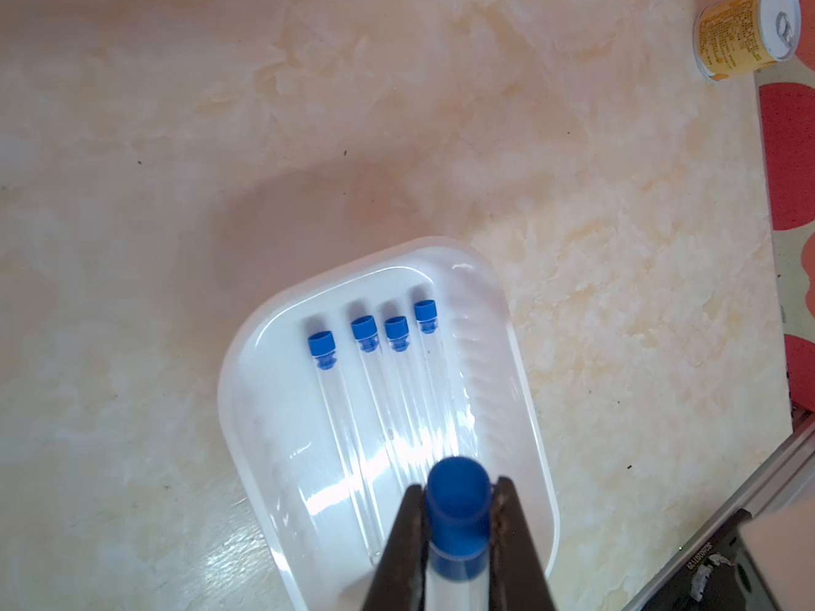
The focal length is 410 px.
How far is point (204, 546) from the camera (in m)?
0.245
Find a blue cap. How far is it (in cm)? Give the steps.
Location: (459, 491)
Edges: (429, 517), (489, 517)
Span in the image = 489 - 429 = 60 px
Actual span ≈ 1.2 cm
Depth = focal length × actual span / span in the image = 410 × 1.2 / 60 = 8.2 cm
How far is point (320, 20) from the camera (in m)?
0.262
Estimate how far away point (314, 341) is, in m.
0.260
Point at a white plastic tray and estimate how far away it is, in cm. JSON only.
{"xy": [274, 419], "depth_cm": 25.6}
